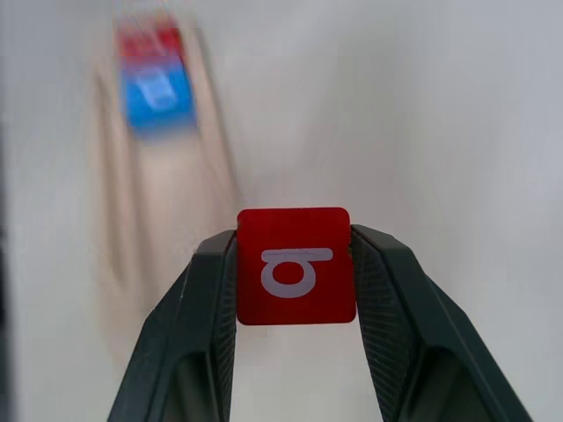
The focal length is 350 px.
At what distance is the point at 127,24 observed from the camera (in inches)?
8.28

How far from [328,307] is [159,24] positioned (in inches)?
7.69

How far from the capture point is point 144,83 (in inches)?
7.07

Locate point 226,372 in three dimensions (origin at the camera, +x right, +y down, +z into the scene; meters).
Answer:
(-0.010, 0.033, 0.070)

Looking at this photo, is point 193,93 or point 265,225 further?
point 193,93

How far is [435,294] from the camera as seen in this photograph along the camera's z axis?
65 millimetres

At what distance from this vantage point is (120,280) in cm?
14.9

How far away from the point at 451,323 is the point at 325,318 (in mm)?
39

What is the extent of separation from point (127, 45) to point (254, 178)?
110 mm

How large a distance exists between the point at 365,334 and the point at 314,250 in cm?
2.6

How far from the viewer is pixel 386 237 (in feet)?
0.290

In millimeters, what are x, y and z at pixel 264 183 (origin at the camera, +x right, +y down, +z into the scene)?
(-6, -13, 161)

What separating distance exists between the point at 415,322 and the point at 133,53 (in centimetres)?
19.6

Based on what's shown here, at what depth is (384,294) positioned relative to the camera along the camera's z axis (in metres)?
0.070

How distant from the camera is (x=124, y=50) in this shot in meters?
0.191

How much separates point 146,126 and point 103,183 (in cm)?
3.6

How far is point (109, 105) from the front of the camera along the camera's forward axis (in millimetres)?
185

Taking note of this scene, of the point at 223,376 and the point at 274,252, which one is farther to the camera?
the point at 274,252

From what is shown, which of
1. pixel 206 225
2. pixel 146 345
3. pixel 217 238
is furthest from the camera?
pixel 206 225

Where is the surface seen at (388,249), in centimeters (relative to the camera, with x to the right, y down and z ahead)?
(2.4, 0.8, 7.6)

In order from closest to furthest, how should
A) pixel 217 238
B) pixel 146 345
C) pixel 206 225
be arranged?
pixel 146 345 < pixel 217 238 < pixel 206 225

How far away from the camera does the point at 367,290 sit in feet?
0.274

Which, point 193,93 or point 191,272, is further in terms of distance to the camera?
point 193,93
